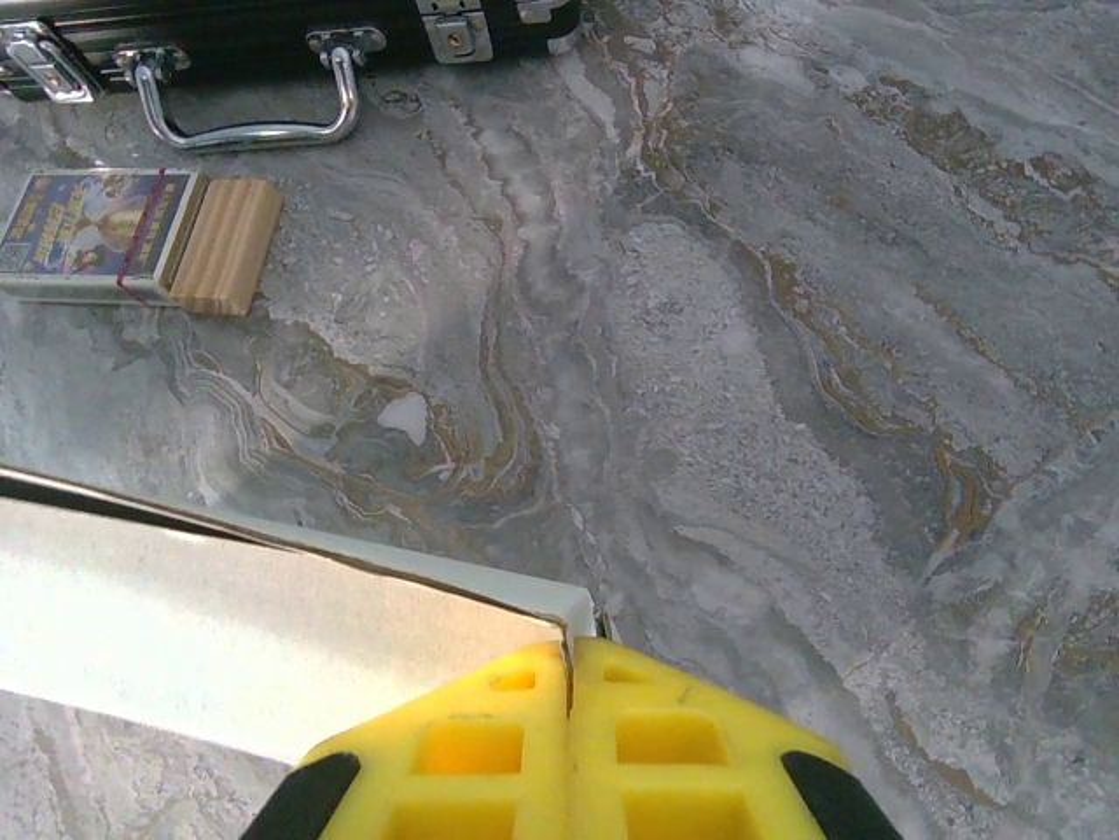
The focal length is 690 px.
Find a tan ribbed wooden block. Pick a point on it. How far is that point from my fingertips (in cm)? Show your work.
Where the fingertips would meet: pixel (569, 679), depth ≈ 9.3 cm
Tan ribbed wooden block: pixel (231, 237), depth ≈ 28.7 cm
Ahead = object depth − fingertip depth = 28.7 − 9.3 = 19.4 cm
Right of the fingertips ≈ -14.1 cm
Down from the fingertips ≈ -11.3 cm
Distance = √(ahead² + right² + down²) = √(19.4² + (-14.1)² + (-11.3)²) = 26.5 cm
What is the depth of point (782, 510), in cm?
23.1
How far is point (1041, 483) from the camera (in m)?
0.22
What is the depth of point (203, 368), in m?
0.28
